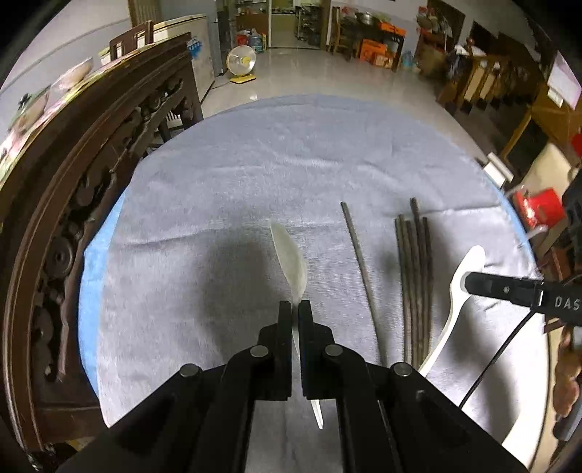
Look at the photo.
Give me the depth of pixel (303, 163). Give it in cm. 33.6
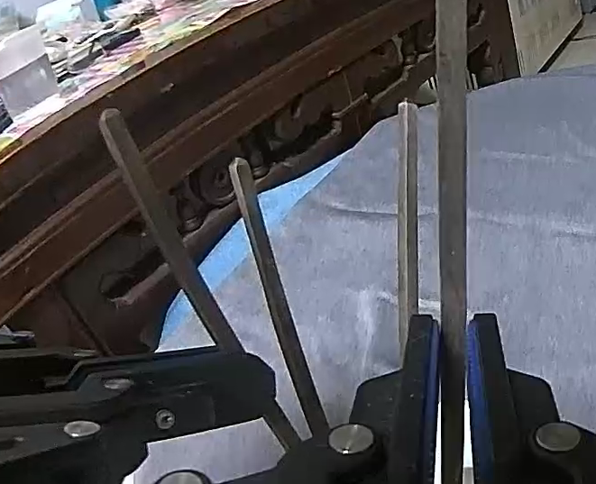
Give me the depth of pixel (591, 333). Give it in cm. 32.6
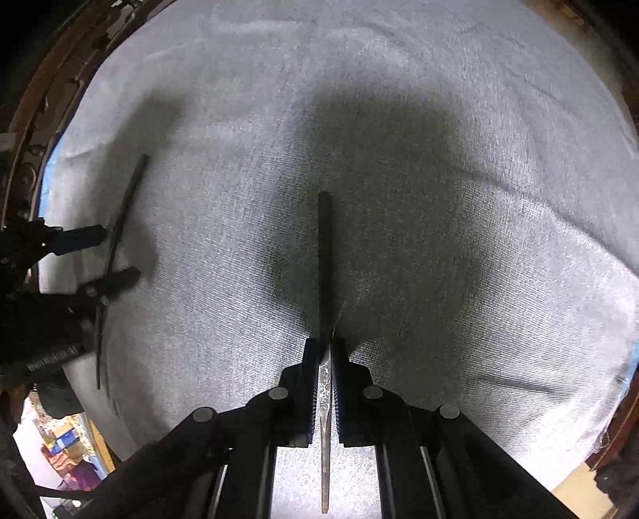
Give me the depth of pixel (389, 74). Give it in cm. 10.7
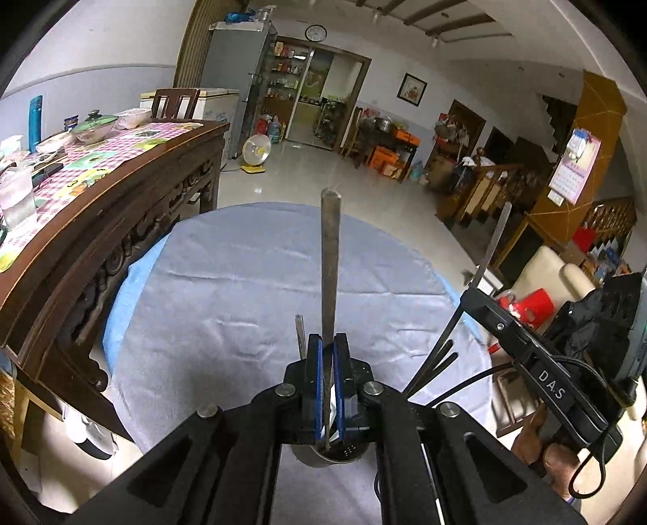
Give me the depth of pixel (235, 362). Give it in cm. 36.0
